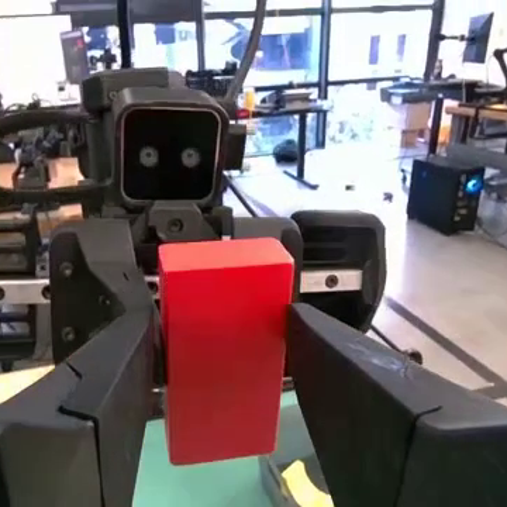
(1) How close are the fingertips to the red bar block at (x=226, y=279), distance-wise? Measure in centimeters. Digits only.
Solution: 1.8
